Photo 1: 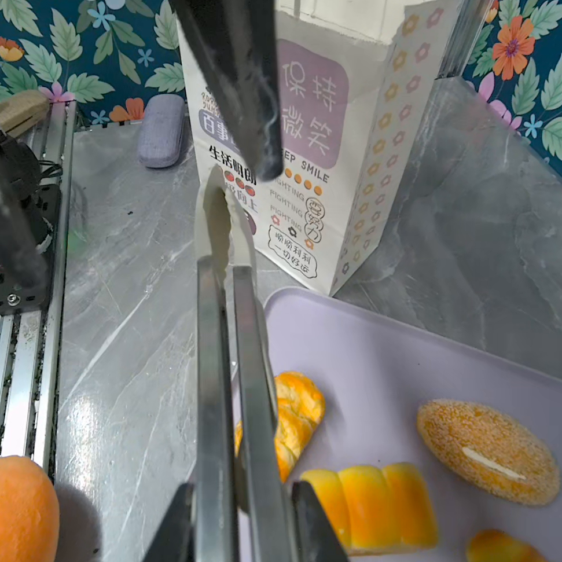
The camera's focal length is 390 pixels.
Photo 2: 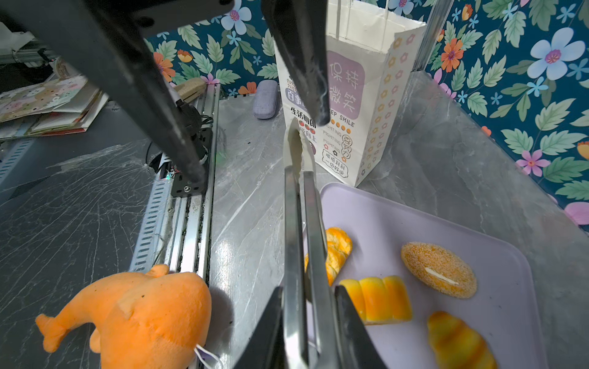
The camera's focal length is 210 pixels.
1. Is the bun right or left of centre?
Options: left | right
right
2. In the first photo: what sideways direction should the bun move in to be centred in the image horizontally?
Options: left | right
left
